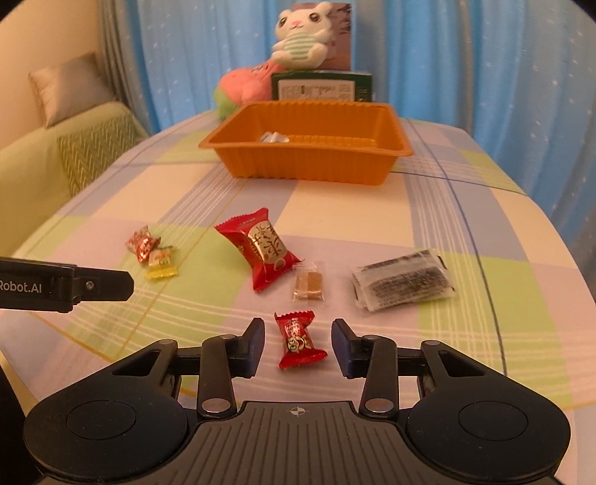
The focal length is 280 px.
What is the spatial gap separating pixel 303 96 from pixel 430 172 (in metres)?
0.29

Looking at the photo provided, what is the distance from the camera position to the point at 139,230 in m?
0.30

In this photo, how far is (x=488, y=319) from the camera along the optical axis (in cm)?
18.8

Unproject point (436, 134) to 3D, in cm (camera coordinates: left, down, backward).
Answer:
(-32.4, -28.9, -54.8)

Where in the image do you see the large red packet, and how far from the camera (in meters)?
[263,248], 0.221 meters

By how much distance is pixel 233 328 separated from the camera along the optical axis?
0.20m

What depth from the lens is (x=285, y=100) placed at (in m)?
0.46

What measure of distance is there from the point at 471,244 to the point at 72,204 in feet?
1.99

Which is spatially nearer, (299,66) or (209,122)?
(299,66)

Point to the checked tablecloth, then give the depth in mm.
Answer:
(428, 209), 310 mm

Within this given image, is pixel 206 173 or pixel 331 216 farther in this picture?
pixel 206 173

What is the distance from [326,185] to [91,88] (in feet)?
4.97

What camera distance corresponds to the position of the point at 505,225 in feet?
0.93

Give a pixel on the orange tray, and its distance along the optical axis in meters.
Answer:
[309,164], 0.340 meters

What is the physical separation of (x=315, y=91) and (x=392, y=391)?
1.816ft

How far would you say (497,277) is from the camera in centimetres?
22.2

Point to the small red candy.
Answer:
(298,341)

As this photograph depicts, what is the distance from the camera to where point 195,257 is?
0.26 metres

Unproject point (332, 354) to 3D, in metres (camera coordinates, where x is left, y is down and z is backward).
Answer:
(-0.023, 0.065, -0.179)

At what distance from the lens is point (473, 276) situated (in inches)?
8.91

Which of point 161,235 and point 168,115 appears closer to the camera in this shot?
point 161,235
